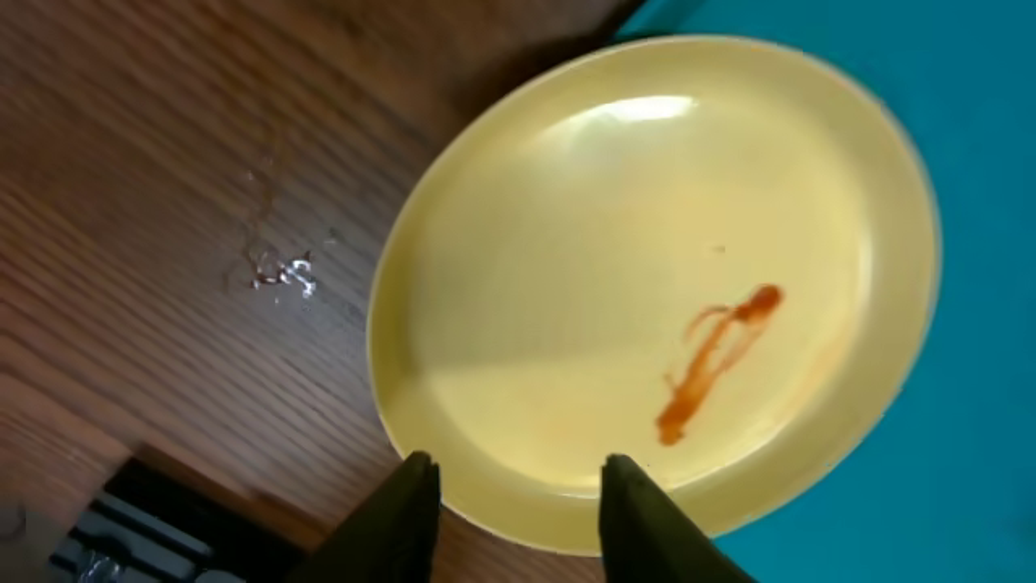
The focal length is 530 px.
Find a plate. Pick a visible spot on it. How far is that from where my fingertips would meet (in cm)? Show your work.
Where the fingertips would meet: at (515, 479), depth ~ 9.5 cm
Plate: at (664, 277), depth ~ 18.5 cm
Forward = object depth - fingertip depth = 18.5 - 9.5 = 9.0 cm
Right of the fingertips ~ 5.2 cm
Down from the fingertips ~ -3.9 cm
Total distance = sqrt(forward**2 + right**2 + down**2) = sqrt(9.0**2 + 5.2**2 + (-3.9)**2) = 11.1 cm
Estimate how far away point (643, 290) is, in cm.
18.7
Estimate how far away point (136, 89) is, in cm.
16.9
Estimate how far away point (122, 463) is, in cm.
22.4
